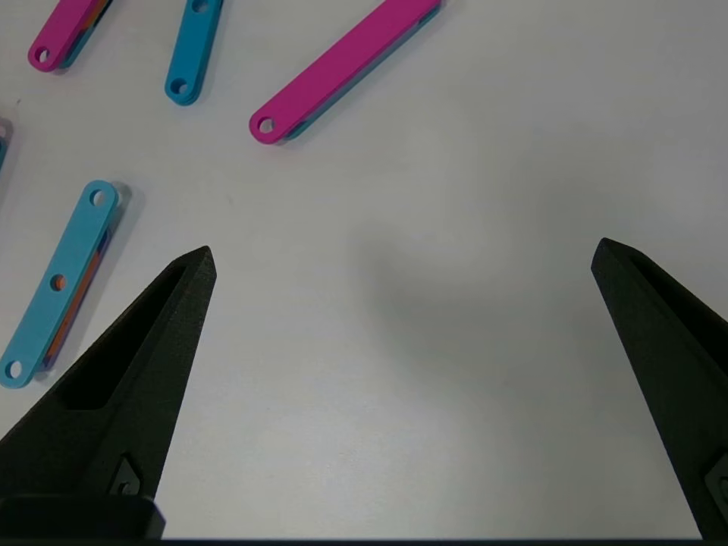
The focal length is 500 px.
Between point 709,61 and point 689,417, the one more in the foreground is point 689,417.
From where the picture was taken, point 144,62 is about 290mm away.
The distance separating point 643,356 and point 233,365 is roughly 199mm.
The picture puts point 124,478 at a depth of 77mm.
The camera sees point 233,365 at a depth of 253mm.
